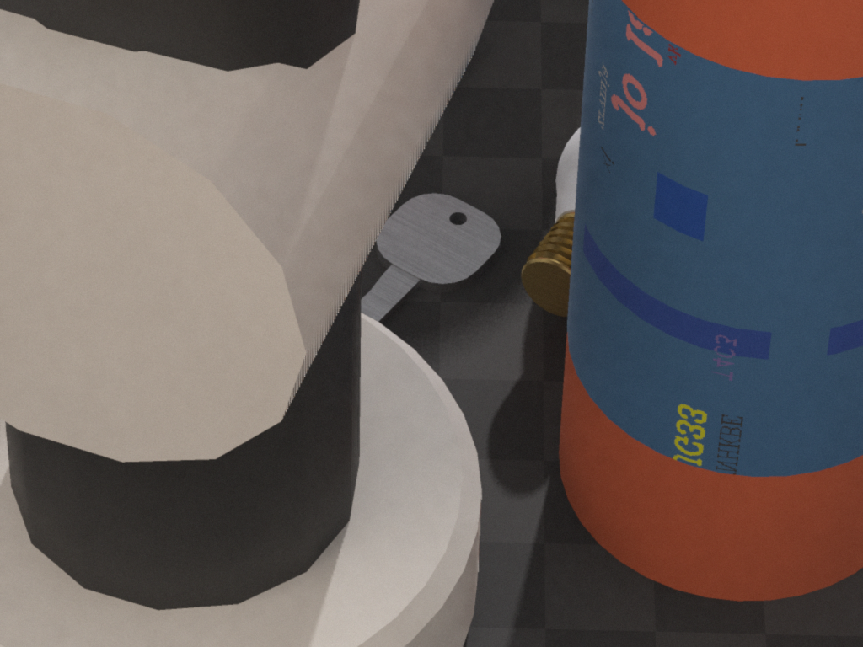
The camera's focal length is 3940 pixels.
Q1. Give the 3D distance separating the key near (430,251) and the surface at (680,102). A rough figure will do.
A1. Roughly 17 cm.

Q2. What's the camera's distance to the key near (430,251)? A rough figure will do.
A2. I'd estimate 88 cm.

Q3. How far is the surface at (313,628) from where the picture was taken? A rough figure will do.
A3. The surface at (313,628) sits about 76 cm away.

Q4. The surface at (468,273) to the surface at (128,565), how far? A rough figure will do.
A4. Close to 14 cm.

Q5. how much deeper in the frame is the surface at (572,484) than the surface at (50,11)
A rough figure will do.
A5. Roughly 17 cm farther from the camera.

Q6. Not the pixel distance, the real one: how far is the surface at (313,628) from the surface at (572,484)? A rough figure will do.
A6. Around 9 cm.

